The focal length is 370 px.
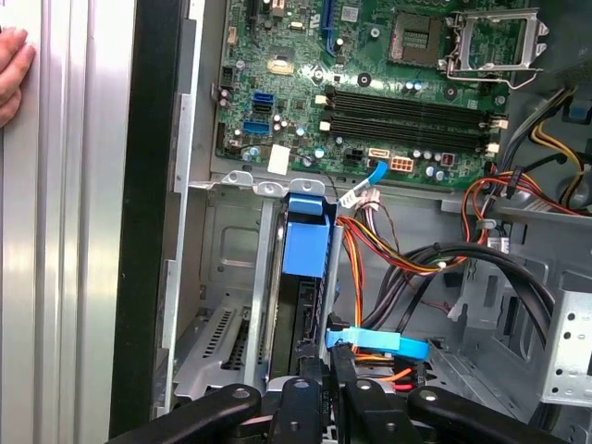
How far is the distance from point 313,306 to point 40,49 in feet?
1.104

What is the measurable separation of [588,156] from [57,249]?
19.55 inches

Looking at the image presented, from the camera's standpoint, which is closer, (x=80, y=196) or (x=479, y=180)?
(x=479, y=180)

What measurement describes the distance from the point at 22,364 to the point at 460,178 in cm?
45.2

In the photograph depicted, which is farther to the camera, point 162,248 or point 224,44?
point 224,44

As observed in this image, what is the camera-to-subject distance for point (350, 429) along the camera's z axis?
100 mm

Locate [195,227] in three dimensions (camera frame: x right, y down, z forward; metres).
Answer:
(-0.083, 0.000, 0.302)

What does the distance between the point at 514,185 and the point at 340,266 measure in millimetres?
156

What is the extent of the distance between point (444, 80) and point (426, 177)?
0.276 feet

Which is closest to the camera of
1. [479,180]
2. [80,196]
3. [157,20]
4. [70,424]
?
[157,20]

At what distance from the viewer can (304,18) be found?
30.6cm

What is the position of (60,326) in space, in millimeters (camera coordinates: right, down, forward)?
(-228, 97, 352)

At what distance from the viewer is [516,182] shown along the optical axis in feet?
0.928

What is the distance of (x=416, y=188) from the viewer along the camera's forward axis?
13.09 inches

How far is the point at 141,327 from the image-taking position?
0.564 feet

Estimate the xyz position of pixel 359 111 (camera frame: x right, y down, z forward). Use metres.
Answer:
(0.054, -0.097, 0.309)

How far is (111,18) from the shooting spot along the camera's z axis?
1.051 feet

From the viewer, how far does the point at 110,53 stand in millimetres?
324

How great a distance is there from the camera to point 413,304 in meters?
0.343

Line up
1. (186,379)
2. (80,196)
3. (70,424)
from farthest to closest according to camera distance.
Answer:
(70,424)
(80,196)
(186,379)

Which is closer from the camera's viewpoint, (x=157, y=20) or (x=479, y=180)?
(x=157, y=20)

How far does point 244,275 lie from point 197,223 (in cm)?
7.1

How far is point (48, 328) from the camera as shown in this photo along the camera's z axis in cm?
35.2
